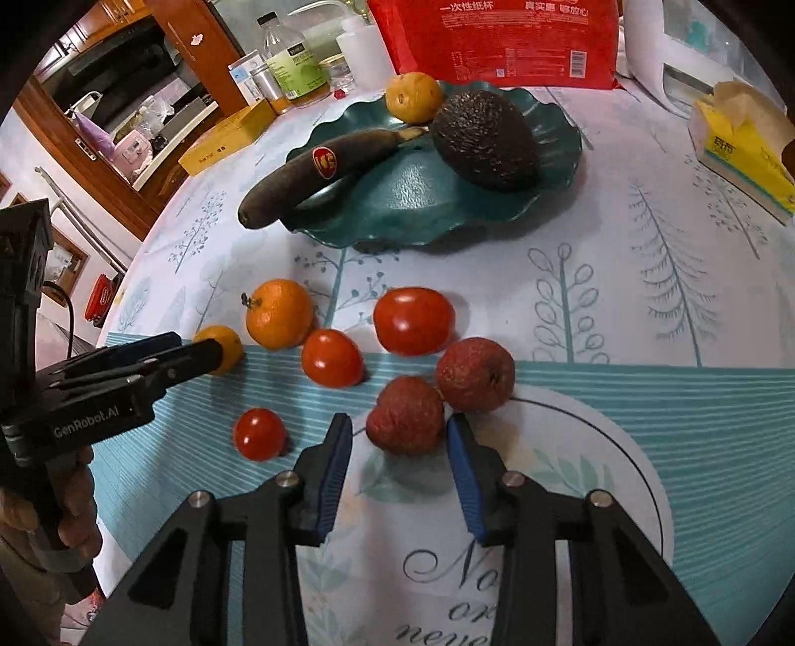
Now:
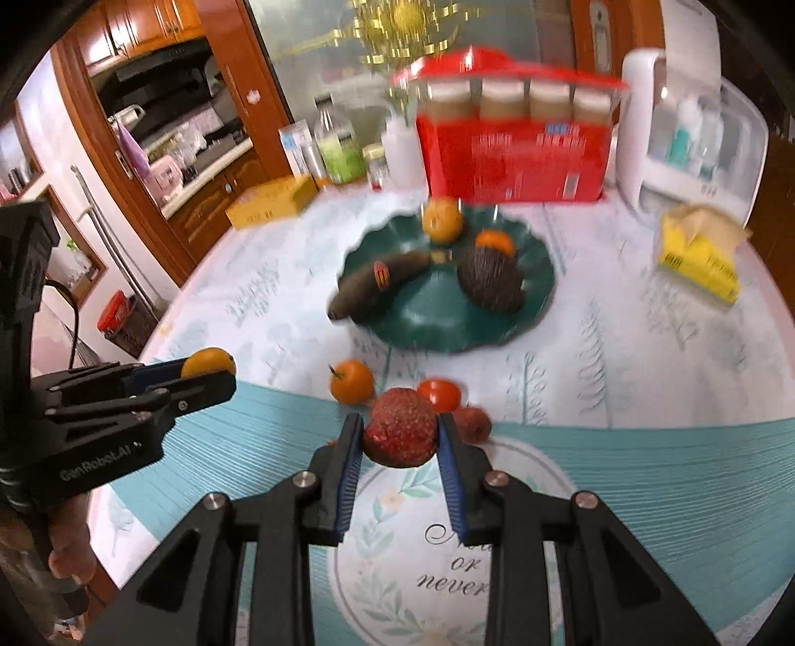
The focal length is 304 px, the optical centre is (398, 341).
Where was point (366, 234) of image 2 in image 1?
[315, 128]
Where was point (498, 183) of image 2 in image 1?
[485, 61]
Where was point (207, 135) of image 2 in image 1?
[175, 103]
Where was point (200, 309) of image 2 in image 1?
[148, 266]
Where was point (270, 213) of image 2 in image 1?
[222, 148]
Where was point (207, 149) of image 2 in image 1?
[175, 116]
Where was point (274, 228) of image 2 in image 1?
[227, 162]
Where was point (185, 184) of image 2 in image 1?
[155, 153]
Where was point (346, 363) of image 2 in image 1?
[266, 286]
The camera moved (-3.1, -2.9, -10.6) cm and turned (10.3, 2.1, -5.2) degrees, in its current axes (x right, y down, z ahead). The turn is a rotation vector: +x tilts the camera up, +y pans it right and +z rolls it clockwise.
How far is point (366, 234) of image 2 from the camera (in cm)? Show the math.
Same point in image 1: (315, 128)
Lens distortion: too large to triangulate
Depth by eye ~ 37.4 cm
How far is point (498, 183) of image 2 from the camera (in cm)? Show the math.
Same point in image 1: (485, 61)
Lens distortion: too large to triangulate
Depth by eye ~ 37.0 cm
